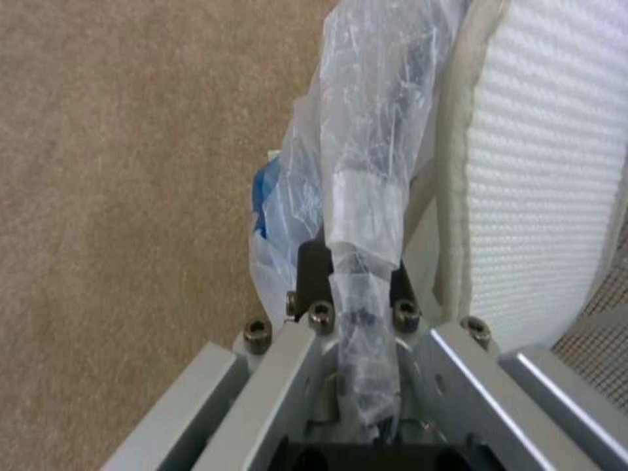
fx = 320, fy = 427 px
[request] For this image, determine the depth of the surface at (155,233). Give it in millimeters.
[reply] About 355 millimeters.
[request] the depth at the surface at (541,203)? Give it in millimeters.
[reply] About 137 millimeters.
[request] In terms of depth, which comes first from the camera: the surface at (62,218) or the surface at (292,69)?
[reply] The surface at (62,218).
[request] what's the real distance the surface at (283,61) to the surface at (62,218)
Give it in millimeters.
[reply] About 304 millimeters.
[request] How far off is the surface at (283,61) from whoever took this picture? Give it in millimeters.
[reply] About 446 millimeters.
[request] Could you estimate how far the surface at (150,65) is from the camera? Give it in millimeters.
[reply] About 403 millimeters.
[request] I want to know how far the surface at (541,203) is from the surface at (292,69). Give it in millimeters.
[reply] About 374 millimeters.
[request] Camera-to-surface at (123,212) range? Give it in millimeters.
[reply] About 353 millimeters.
